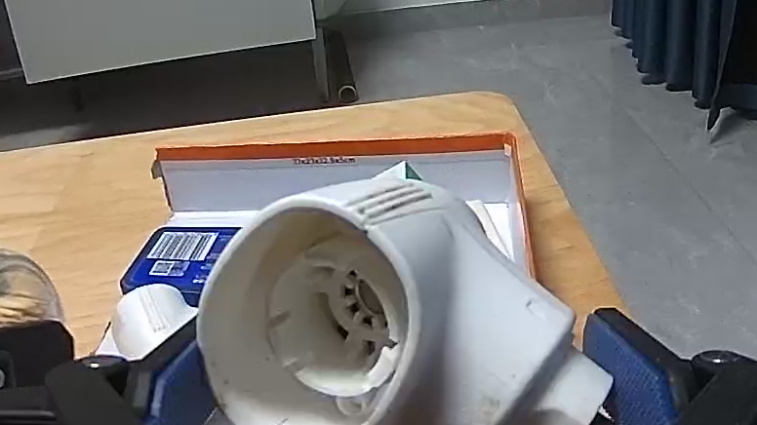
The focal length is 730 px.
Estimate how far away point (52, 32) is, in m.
1.242
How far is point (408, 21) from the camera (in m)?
1.805
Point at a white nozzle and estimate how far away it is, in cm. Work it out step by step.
Pixel: (381, 332)
Opposite edges: (199, 308), (574, 348)
Span in pixels = √((574 − 199)² + (348 − 308)²) = 377 px
Actual span ≈ 5.9 cm
Distance from the camera = focal length × actual span / span in pixels = 730 × 5.9 / 377 = 11.4 cm
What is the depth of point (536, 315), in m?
0.107
